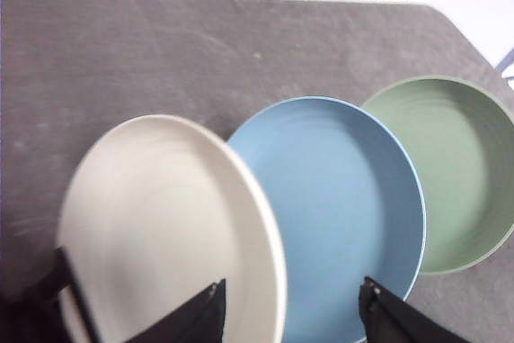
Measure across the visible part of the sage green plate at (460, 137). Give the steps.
Physical size ≈ 18.0 cm
Edge pixels: (427, 77), (489, 254)
Size in pixels = √((489 − 427)² + (254 − 77)²) = 188 px
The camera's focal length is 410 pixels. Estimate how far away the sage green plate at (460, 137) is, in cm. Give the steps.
Depth = focal length × physical size ÷ size in pixels = 410 × 18.0 ÷ 188 = 39.3 cm
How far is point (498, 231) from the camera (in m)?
0.38
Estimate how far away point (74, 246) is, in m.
0.29
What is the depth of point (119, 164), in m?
0.28
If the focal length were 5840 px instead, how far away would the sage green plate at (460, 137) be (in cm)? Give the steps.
Depth = focal length × physical size ÷ size in pixels = 5840 × 18.0 ÷ 188 = 559.1 cm
